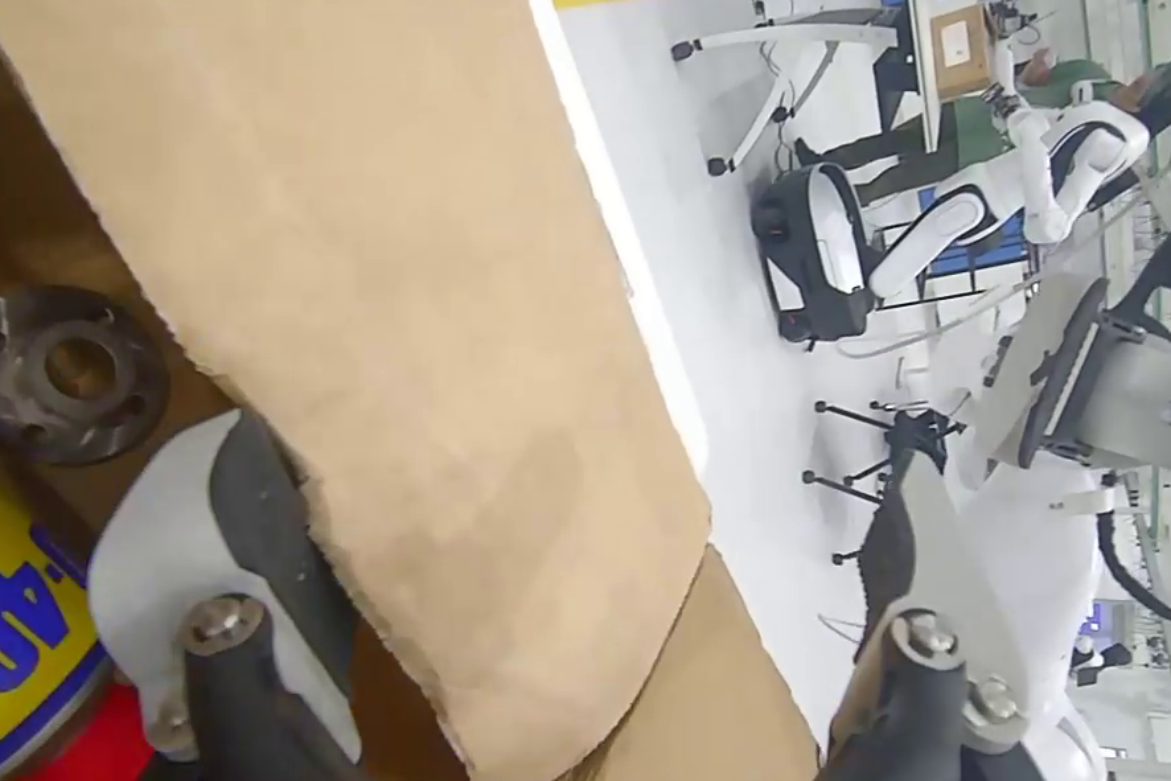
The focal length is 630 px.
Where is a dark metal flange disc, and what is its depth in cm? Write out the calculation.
Position in the image: (62, 377)
Edges: (15, 447), (114, 303)
Span in pixels = sqrt((114 - 15)**2 + (447 - 303)**2) = 175 px
True span ~ 5.3 cm
Distance from the camera = focal length * true span / span in pixels = 630 * 5.3 / 175 = 19.1 cm
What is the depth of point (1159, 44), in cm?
457.2
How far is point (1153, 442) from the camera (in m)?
0.210
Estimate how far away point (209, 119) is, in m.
0.096
